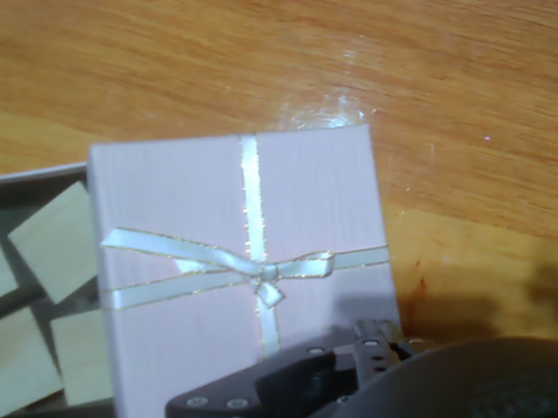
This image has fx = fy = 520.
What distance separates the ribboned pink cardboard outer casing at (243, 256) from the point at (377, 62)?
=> About 15.6 cm, straight-line.
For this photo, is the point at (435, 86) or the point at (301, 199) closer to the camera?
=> Should be the point at (301, 199).
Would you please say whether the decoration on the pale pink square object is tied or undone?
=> Tied in a bow
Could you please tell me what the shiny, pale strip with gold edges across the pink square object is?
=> A ribbon
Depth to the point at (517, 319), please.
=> I'd say 31.7 cm.
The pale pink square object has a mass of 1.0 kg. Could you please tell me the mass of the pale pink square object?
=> 1.0 kg
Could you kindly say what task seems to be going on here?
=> Handling a gift box with a gripper
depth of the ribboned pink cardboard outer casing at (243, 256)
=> 26.0 cm.
